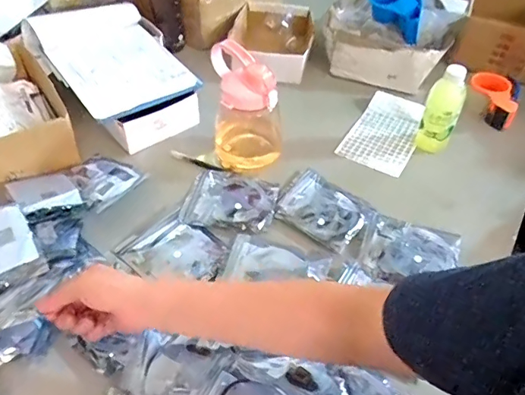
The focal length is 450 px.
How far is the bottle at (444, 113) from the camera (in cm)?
80.9
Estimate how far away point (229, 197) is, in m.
0.741
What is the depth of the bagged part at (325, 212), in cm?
73.9
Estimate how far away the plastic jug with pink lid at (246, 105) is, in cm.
75.8
